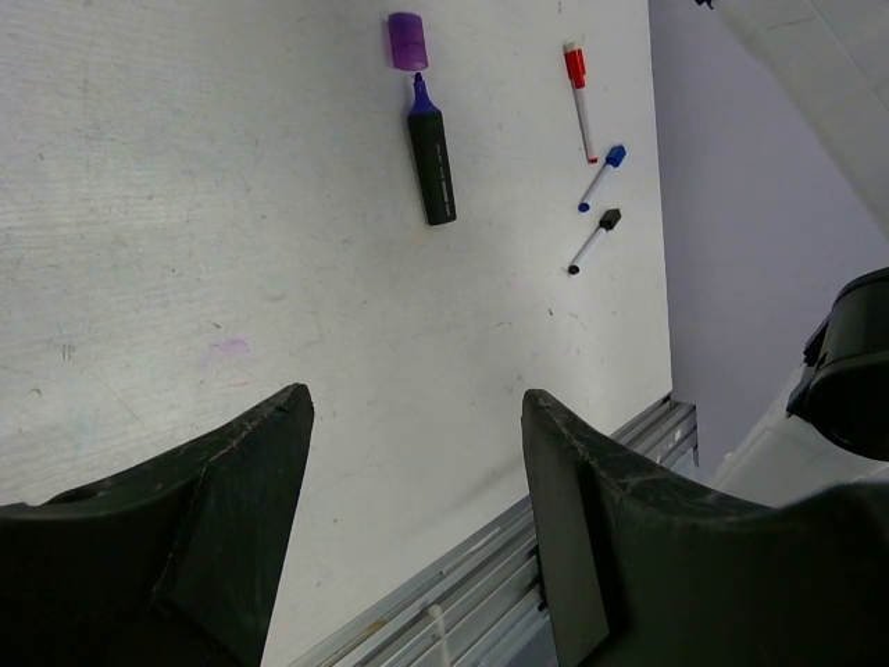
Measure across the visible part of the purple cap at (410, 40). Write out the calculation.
Real span ≈ 2.3 cm
Edge pixels: (390, 44), (424, 39)
Span in pixels = sqrt((424 - 390)^2 + (44 - 39)^2) = 34 px
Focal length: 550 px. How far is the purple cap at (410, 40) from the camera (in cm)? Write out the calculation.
Distance = focal length * real span / span in pixels = 550 * 2.3 / 34 = 37.2 cm
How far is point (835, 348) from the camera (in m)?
0.27
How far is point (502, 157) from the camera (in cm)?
44.1
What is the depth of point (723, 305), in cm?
69.1
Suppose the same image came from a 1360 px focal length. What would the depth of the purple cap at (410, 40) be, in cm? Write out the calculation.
Distance = focal length * real span / span in pixels = 1360 * 2.3 / 34 = 92.0 cm
